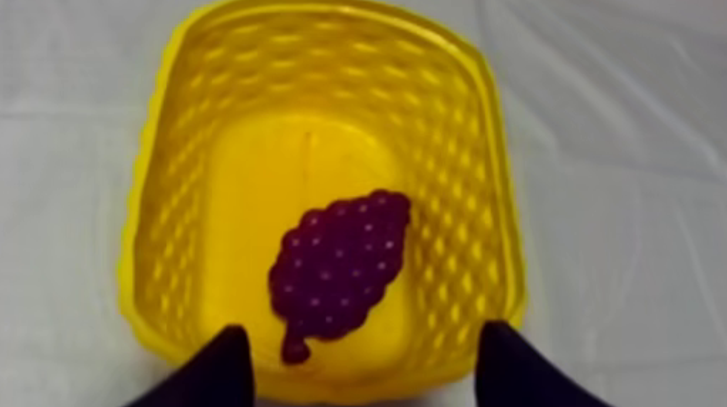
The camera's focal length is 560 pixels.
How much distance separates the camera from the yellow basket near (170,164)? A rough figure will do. 264mm or so.
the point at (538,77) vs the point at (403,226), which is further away The point at (538,77).
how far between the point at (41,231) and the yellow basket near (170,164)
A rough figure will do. Roughly 123mm.
